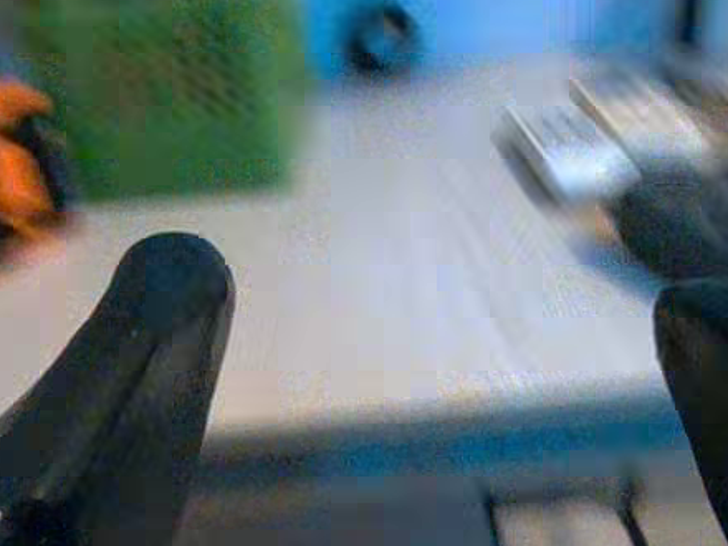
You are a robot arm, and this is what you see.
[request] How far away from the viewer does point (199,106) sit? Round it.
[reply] 39 cm
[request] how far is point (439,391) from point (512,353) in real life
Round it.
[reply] 3 cm
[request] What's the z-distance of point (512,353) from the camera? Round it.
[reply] 25 cm
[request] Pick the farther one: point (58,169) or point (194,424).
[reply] Point (58,169)
